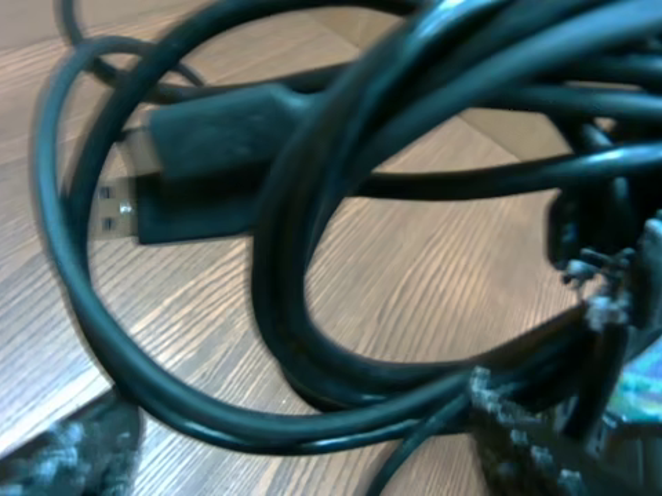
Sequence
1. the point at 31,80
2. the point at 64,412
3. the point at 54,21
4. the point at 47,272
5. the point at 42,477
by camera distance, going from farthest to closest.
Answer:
the point at 54,21 → the point at 31,80 → the point at 47,272 → the point at 64,412 → the point at 42,477

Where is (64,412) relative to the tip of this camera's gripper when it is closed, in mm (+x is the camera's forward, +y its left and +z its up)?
(229, 195, -89)

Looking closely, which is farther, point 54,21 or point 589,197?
point 54,21

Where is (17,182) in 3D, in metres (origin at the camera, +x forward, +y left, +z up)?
(0.420, 0.304, 0.064)

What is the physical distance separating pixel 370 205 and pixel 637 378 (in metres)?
0.743

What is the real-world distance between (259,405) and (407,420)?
0.313 meters

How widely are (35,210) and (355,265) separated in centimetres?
32.7

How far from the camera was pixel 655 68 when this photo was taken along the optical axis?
6.3cm

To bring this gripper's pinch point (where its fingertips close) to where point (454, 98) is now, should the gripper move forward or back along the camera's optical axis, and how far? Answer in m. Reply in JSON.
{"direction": "back", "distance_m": 0.030}

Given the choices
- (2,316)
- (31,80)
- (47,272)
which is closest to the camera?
(2,316)

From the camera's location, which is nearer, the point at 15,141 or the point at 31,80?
the point at 15,141

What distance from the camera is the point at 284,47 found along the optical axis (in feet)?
2.437

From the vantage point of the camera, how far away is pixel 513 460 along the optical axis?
0.266 ft

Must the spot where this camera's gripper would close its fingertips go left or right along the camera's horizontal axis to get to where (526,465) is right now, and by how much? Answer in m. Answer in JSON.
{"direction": "right", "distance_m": 0.037}

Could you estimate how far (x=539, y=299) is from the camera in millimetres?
589

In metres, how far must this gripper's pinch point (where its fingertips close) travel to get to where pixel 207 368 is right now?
0.313

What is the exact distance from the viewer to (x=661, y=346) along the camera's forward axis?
2.829ft

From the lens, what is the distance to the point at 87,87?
0.528 m

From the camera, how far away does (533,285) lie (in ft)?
1.975

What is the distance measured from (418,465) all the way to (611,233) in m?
0.385

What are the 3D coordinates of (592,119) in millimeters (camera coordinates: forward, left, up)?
(67, -38, 19)

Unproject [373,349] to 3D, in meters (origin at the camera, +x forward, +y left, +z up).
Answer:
(0.454, -0.042, -0.102)

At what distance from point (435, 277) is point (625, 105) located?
490 mm

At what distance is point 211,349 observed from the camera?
1.293ft

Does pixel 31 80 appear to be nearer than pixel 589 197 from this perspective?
No

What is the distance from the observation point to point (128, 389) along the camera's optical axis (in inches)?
3.42

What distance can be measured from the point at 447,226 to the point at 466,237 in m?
0.030
